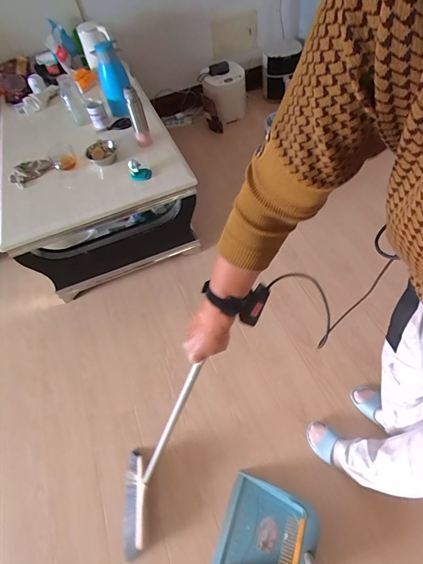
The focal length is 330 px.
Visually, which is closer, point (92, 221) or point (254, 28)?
point (92, 221)

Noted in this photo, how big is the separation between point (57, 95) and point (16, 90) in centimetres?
19.6

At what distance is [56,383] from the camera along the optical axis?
1306mm

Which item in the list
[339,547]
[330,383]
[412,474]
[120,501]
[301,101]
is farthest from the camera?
[330,383]

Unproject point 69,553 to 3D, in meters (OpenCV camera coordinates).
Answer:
(-0.433, 0.828, 1.002)

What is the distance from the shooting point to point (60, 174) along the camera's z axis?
4.546ft

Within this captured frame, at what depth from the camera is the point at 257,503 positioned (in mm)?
1012

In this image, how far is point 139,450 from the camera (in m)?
1.157

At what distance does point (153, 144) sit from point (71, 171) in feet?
1.238

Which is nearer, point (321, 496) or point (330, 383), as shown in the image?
point (321, 496)

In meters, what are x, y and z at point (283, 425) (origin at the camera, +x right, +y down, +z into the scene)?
(0.262, 0.524, 1.200)

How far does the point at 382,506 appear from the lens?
3.376 feet

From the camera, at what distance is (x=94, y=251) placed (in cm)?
143.2

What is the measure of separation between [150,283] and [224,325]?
114.1cm

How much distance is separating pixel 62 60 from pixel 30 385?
165.3cm

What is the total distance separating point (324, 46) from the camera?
232 mm

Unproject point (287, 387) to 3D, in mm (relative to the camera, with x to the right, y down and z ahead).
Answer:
(291, 403, 1258)

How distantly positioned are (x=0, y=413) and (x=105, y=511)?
57.9 cm

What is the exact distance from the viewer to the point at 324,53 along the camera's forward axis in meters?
0.233

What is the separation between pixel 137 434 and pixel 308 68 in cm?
121.7

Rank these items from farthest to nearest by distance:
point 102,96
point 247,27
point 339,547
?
point 247,27, point 102,96, point 339,547

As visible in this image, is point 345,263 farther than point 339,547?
Yes

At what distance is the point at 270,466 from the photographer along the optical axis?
1127mm
